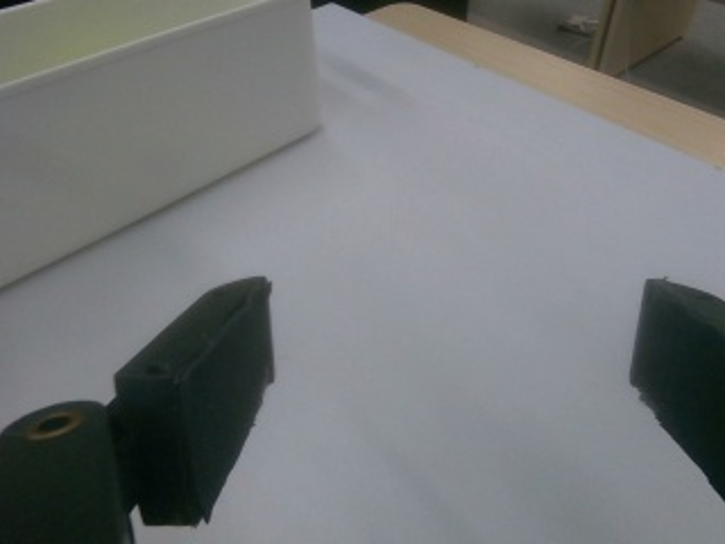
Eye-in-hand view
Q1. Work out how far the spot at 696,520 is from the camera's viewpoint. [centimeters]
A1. It's roughly 16.8 cm from the lens.

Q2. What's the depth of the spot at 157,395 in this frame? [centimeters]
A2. I'd say 6.5 cm.

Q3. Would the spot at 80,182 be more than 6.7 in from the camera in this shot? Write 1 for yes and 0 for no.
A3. 1

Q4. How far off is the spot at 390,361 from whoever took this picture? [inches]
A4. 8.8 in from the camera.

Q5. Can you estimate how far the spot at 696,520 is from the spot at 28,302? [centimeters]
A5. roughly 31.9 cm

